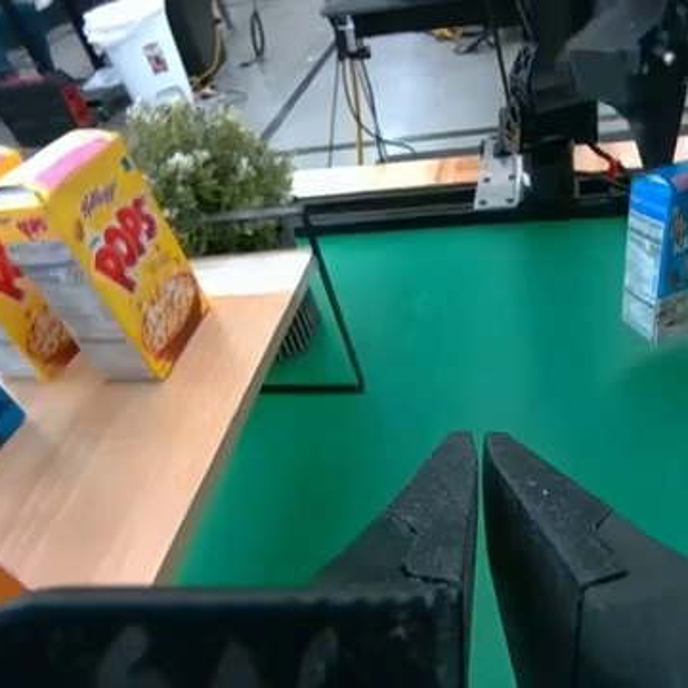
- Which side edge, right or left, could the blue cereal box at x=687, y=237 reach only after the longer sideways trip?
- Left.
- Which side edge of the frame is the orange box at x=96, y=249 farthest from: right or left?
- Right.
